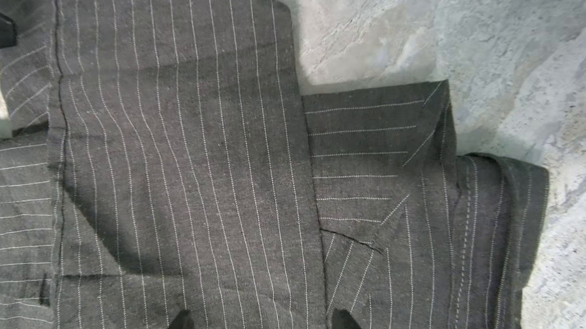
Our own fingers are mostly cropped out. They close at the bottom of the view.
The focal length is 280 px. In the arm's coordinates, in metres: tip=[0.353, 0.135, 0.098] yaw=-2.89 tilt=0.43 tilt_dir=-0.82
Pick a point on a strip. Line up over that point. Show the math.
Strip: pixel (175, 137)
Where the gripper would land: (285, 239)
Offset right in the picture ≈ -0.074 m
Offset up in the picture ≈ 0.059 m
Picture right, in the arm's axes = (cos(yaw), sin(yaw)) = (cos(-2.89), sin(-2.89)) = (-0.969, -0.249)
Picture up, in the arm's axes = (-sin(yaw), cos(yaw)) = (0.249, -0.969)
Move = offset right * picture right + offset up * picture up = -0.074 * (-0.969, -0.249) + 0.059 * (0.249, -0.969) = (0.086, -0.039) m
Goal = tip + move = (0.353, 0.135) + (0.086, -0.039) = (0.439, 0.096) m
Length of the move = sqrt(0.086^2 + (-0.039)^2) = 0.094 m
Lined up before the move (within 0.02 m)? 0.094 >= 0.02, so no
